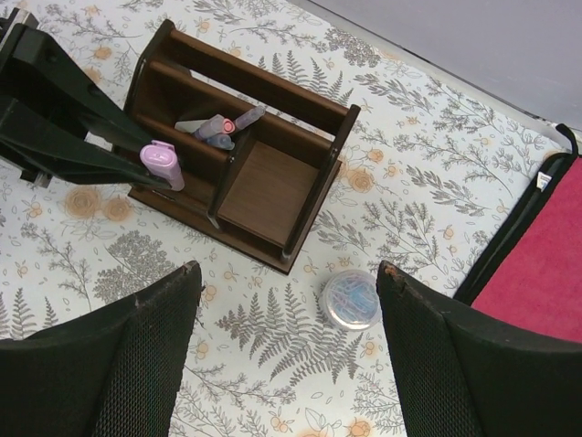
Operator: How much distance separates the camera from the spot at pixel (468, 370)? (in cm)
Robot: Depth: 7.3 centimeters.
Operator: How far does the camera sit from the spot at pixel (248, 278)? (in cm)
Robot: Roughly 39.5 centimeters.
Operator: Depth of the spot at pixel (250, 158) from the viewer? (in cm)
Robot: Its depth is about 33.5 centimeters.
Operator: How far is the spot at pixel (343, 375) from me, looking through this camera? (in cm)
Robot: About 37.6 centimeters from the camera.
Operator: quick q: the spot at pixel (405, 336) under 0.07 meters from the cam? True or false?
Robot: False.
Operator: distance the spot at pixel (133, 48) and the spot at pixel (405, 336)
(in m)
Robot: 0.490 meters
